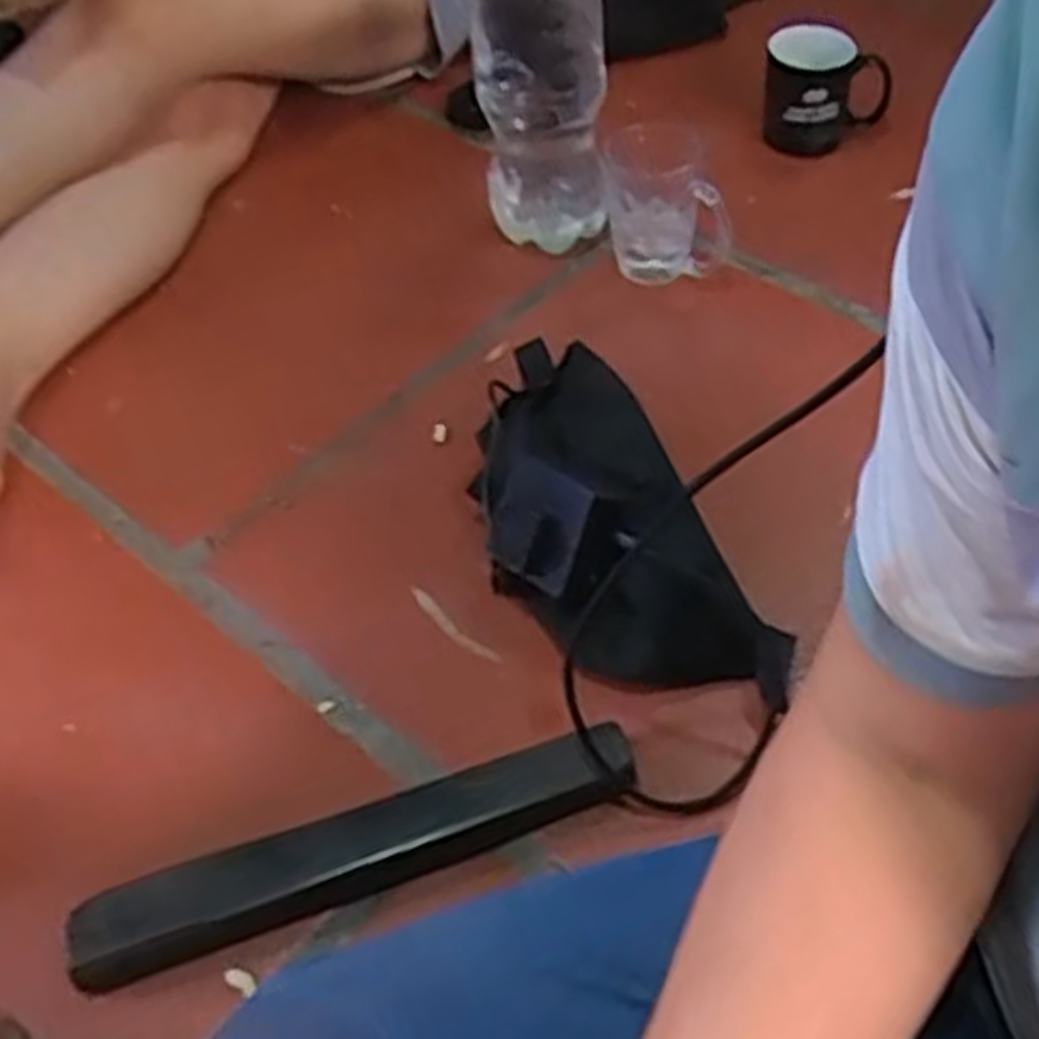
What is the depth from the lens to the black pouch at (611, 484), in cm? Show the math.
Edge pixels: (532, 339), (777, 713)
Physical size parallel to the image plane ~ 29.4 cm
Size in the image = sqrt((777 - 532)**2 + (713 - 339)**2) = 447 px
Focal length ~ 1140 px
Depth = focal length * physical size / size in the image = 1140 * 29.4 / 447 = 75.0 cm
